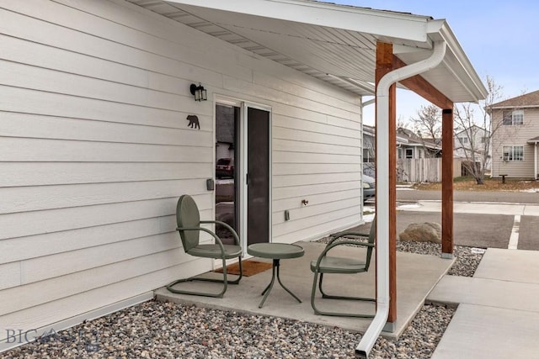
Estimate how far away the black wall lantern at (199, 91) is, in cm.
482.4
